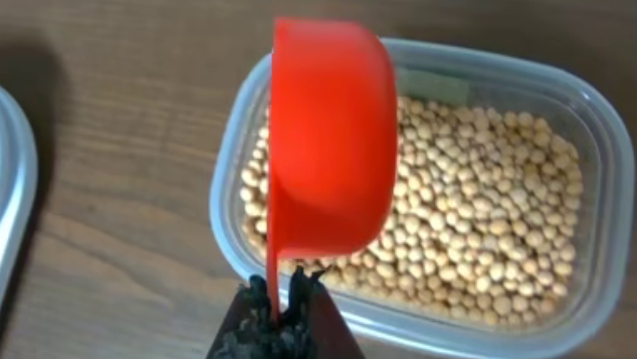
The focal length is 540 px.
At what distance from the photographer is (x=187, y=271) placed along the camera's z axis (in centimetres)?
30.0

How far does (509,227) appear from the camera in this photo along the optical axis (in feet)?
0.759

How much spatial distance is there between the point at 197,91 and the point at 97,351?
159 millimetres

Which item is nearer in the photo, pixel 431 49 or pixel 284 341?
pixel 284 341

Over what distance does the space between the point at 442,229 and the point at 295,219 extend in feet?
0.503

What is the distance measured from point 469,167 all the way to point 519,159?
2.2 centimetres

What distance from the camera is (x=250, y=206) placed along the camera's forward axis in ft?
0.775

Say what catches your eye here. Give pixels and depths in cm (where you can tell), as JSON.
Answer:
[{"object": "clear tub", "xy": [566, 283]}, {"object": "red scoop", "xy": [332, 141], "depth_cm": 9.3}]

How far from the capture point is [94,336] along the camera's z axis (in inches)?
11.82

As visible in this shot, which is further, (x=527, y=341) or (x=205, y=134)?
(x=205, y=134)

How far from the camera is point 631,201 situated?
207mm

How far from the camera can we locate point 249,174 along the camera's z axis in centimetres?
23.8

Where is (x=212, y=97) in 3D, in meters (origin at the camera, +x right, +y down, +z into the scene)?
(-0.064, -0.049, 0.319)

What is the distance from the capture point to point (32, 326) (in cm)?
30.6

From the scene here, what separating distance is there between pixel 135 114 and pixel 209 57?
0.058m

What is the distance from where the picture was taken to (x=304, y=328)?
0.080 m

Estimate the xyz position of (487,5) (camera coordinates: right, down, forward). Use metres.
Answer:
(0.095, -0.098, 0.307)

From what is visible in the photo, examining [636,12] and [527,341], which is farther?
[636,12]
